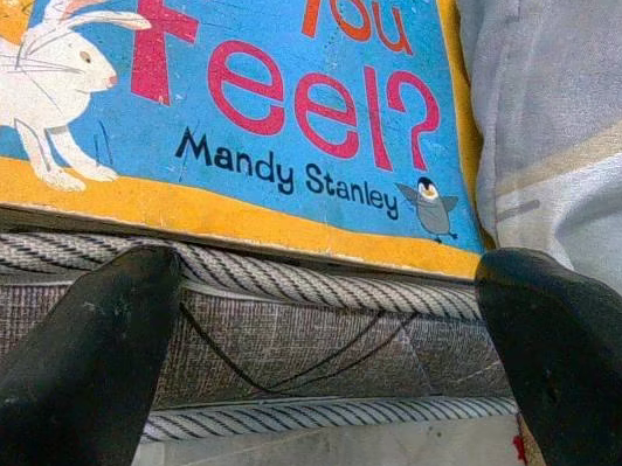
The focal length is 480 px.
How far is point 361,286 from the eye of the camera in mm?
130

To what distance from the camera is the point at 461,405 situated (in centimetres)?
21.0

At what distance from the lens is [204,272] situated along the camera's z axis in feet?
0.351

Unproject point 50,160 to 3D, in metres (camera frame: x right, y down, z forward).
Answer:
(-0.050, -0.014, 0.091)

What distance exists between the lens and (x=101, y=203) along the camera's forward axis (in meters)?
0.093

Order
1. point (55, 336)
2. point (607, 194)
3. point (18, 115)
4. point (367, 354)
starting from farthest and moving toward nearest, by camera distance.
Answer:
point (367, 354)
point (607, 194)
point (18, 115)
point (55, 336)

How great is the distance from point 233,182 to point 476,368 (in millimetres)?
112

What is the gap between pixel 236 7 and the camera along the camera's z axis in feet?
0.420

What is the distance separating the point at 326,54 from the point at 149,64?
0.187ft

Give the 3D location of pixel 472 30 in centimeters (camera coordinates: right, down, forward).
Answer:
(5.8, -7.3, 17.3)

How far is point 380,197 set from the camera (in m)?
0.138

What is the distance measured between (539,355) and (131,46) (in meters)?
0.104

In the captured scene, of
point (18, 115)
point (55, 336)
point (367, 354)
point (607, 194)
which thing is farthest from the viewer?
point (367, 354)

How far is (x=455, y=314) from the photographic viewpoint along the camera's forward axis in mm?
149

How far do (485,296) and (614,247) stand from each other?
54 mm

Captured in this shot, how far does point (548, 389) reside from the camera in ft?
0.253

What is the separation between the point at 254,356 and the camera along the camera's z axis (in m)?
0.122

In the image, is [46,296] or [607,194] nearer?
[46,296]

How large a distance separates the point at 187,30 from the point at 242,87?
0.019 metres

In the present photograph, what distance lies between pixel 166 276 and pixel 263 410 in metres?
0.080

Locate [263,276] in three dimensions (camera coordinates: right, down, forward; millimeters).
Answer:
(-11, 10, 113)

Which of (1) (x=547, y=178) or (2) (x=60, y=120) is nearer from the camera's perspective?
(2) (x=60, y=120)

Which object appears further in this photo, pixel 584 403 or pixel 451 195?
pixel 451 195
